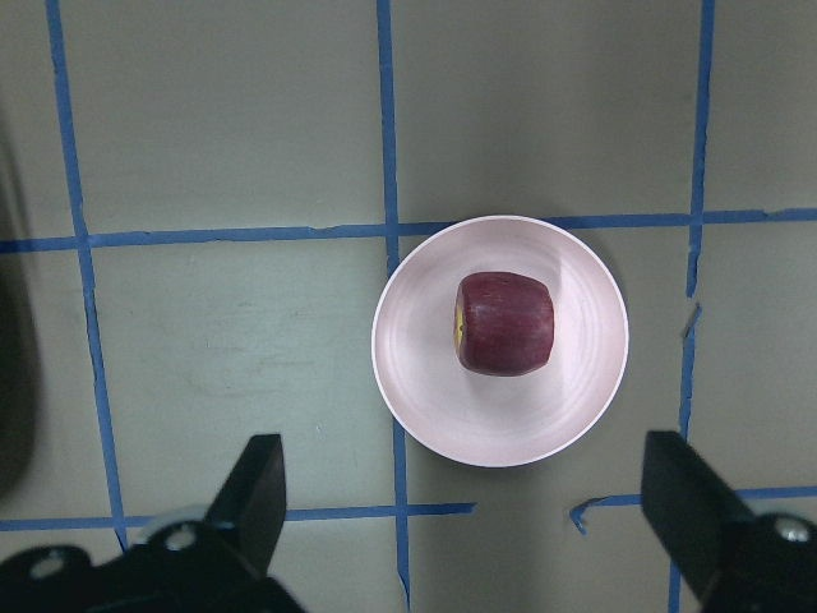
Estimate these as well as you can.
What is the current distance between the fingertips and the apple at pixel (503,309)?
approximately 24.6 centimeters
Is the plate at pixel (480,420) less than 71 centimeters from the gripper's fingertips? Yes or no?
yes
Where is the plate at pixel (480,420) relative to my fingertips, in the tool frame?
3.2 centimeters to the right; 12.1 centimeters down; 30.8 centimeters forward
